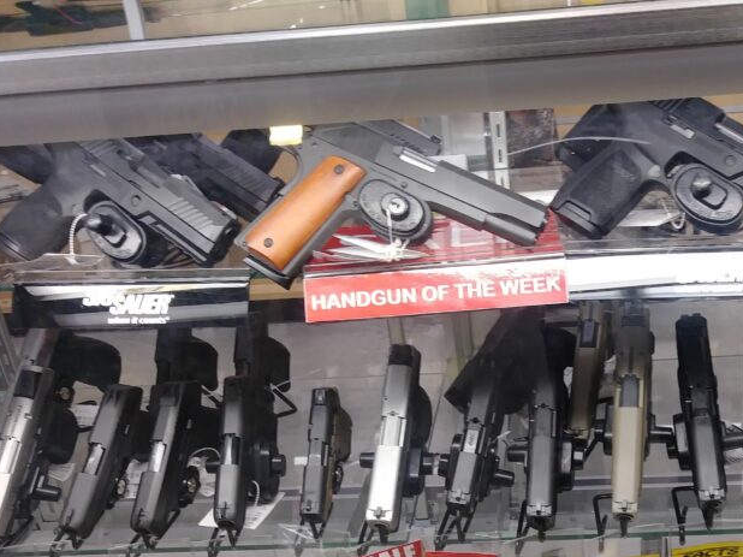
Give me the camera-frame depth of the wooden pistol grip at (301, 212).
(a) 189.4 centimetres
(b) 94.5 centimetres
b

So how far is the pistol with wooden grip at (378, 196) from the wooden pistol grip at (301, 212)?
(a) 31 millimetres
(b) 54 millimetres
b

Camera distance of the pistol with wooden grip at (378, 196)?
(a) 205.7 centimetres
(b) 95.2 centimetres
b

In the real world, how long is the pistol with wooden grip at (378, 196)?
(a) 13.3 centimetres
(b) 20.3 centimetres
b

